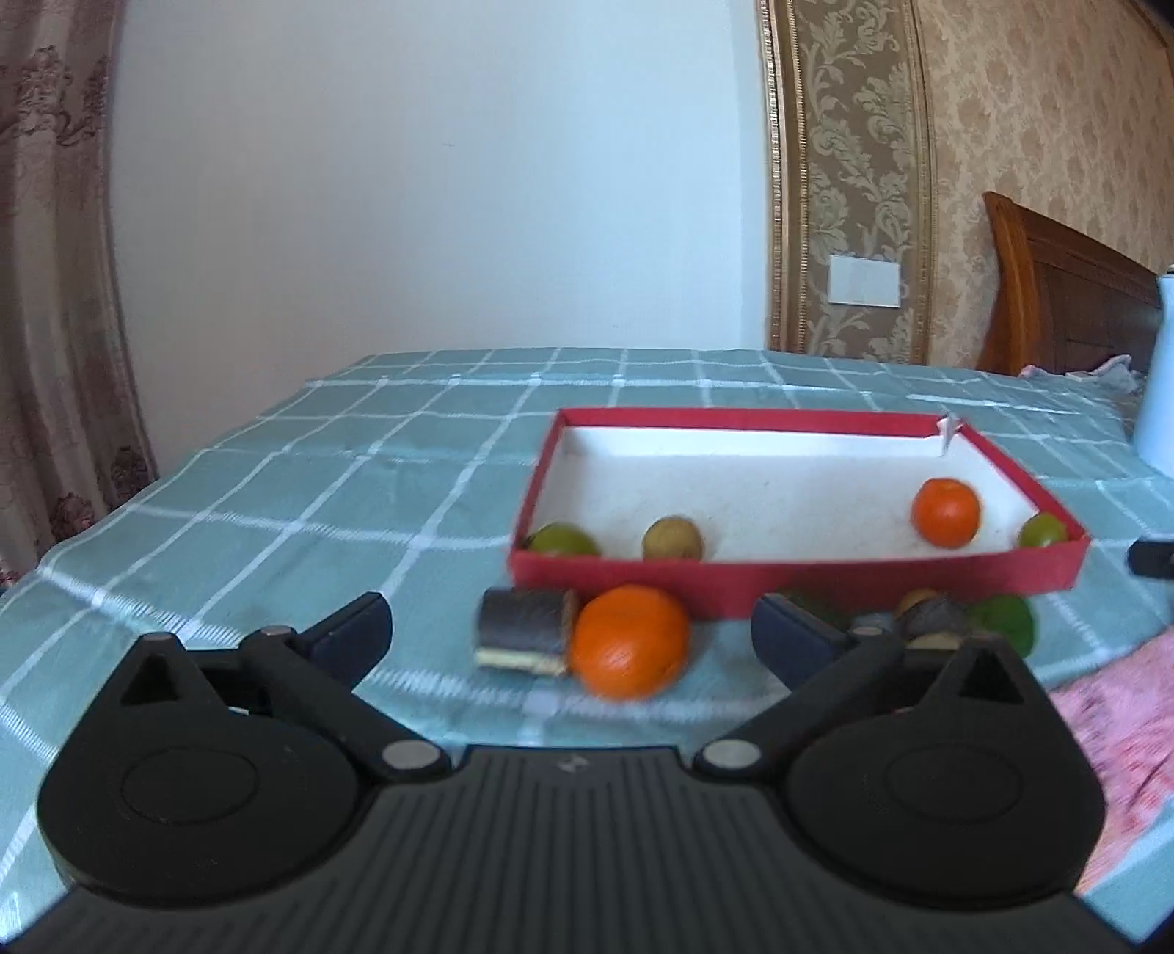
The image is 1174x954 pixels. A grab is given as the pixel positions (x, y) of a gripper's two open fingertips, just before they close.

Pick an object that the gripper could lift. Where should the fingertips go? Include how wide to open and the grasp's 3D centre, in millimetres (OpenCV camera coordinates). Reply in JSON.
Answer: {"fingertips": [[464, 664], [699, 647]], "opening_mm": 89, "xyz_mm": [4, 71, 194]}

